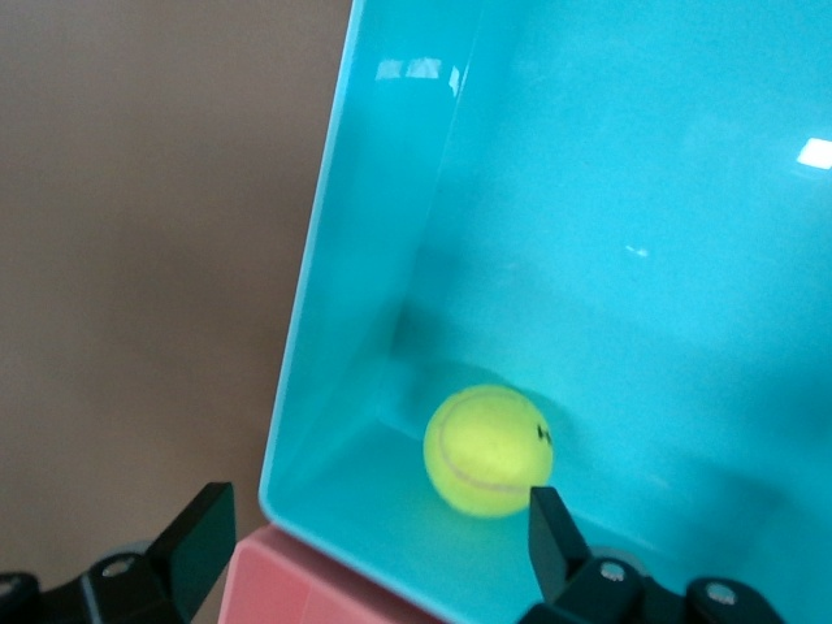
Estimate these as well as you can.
### Would the blue bin @ (573,200) appear on the right or left if this photo were shown mirrored?
Left.

### Say the blue bin @ (573,200) is blown rightward. Does it drift toward the edge or the middle of the image?
The edge.

